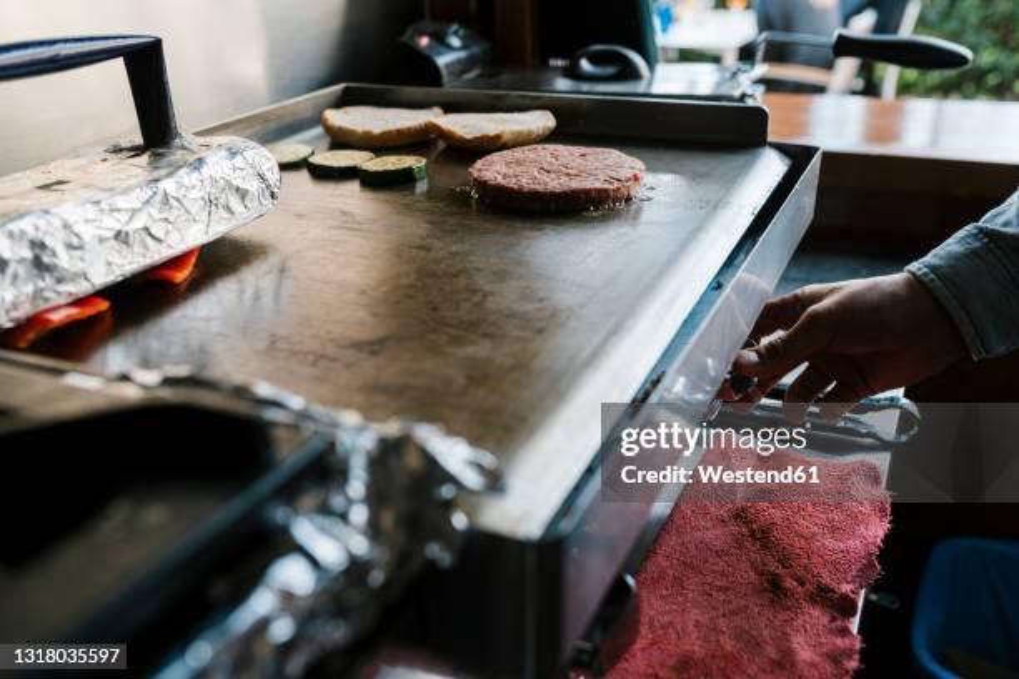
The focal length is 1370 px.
Of the two, the spot at (636,431) and the zucchini slice at (393,170), the one nearest the camera is the spot at (636,431).
From the viewpoint of this photo, the toasted bread slice at (493,128) is 104.2 cm away.
The zucchini slice at (393,170) and the toasted bread slice at (493,128) sit about 10.8 cm from each other.
The camera sees the burger patty at (556,178) at a depth of 93.2 cm.
